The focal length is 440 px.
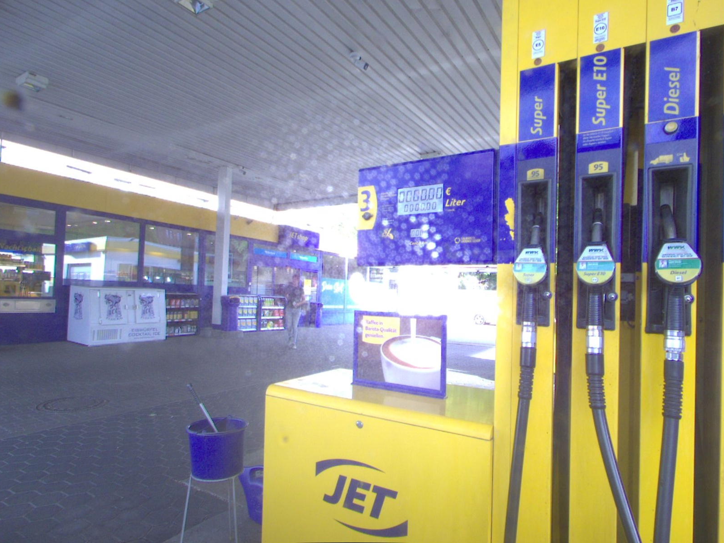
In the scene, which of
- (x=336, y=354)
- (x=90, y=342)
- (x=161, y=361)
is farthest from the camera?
(x=336, y=354)

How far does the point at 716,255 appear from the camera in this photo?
1166mm

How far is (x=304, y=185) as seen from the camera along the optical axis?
14.4m

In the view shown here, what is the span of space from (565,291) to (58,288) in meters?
11.0

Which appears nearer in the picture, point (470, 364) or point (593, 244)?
point (593, 244)

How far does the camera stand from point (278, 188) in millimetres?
14902

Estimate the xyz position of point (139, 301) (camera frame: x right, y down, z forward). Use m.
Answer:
(-5.15, 0.66, 10.14)

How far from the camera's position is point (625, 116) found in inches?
49.8

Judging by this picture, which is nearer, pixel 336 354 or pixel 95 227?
pixel 336 354

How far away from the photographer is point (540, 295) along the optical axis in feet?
3.96

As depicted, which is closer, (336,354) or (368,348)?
(336,354)

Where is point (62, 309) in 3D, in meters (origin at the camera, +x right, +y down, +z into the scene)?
(-6.60, 0.80, 9.59)

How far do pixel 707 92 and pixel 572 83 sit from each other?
364mm

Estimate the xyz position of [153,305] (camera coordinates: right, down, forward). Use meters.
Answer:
(-4.98, 0.78, 10.43)

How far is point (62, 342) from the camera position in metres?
9.35

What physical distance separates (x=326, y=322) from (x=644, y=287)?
1703 cm

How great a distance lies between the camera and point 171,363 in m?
8.20

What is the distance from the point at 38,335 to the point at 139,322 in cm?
193

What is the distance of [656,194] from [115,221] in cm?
1254

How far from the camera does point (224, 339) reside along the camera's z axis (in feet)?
37.6

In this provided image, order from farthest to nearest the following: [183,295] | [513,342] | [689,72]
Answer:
[513,342] → [183,295] → [689,72]

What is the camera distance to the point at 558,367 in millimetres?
7584

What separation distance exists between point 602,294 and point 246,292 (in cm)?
1371
